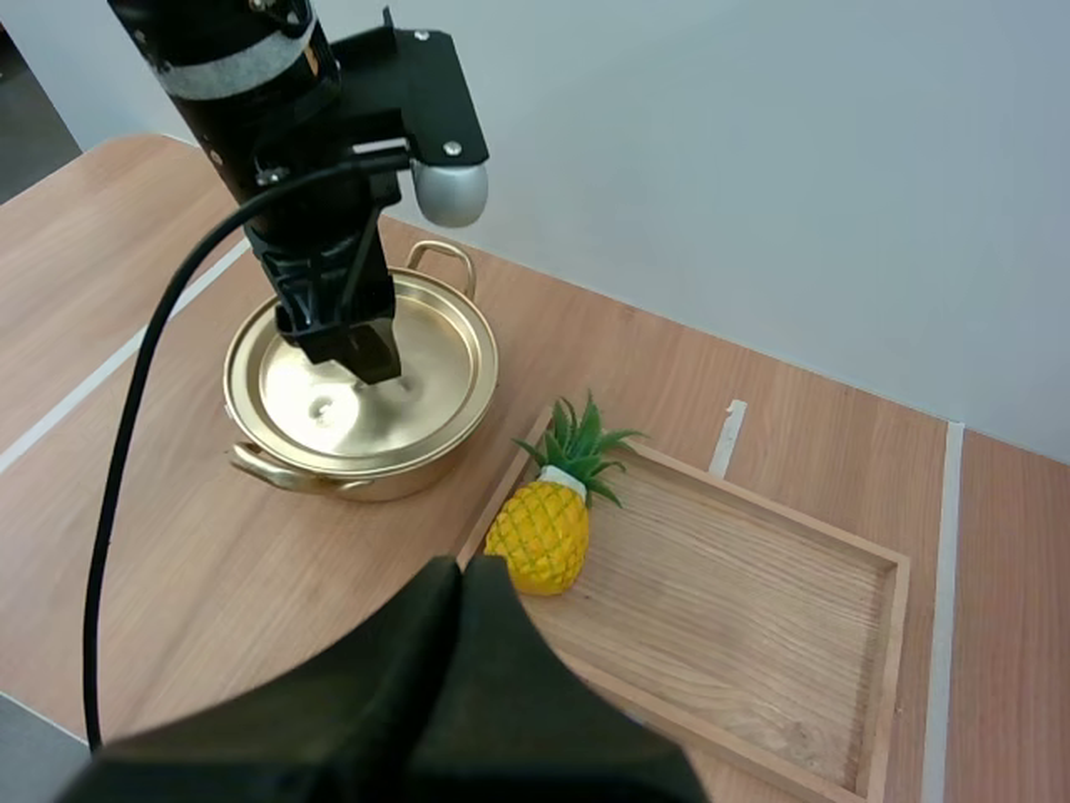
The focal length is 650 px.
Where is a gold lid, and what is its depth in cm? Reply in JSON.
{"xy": [313, 417], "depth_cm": 38.8}
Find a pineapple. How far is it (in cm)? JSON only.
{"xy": [540, 536], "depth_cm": 35.8}
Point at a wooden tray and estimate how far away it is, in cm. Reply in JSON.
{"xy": [729, 618], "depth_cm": 39.6}
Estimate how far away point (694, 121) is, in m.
0.412
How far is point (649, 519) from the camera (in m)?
0.431
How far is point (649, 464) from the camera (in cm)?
44.6
